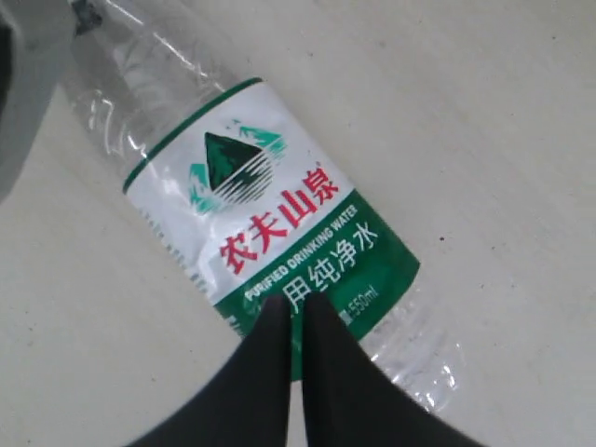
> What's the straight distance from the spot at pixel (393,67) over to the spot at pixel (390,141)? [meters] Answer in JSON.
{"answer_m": 0.031}
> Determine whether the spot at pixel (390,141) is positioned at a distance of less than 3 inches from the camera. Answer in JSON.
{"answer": false}
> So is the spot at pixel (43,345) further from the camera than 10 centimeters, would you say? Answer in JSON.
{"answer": true}
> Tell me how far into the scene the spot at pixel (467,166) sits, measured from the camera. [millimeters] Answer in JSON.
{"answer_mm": 191}
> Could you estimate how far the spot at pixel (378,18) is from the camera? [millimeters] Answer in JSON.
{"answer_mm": 193}
